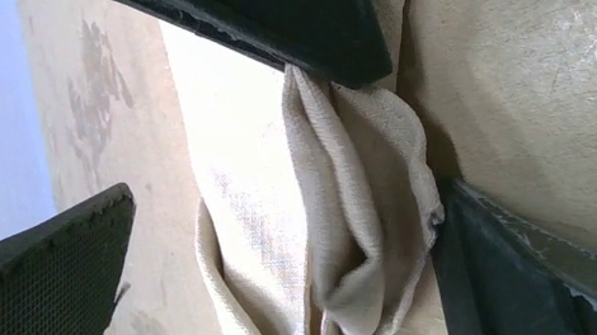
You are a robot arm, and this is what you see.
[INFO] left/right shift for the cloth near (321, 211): 0.4in to the right
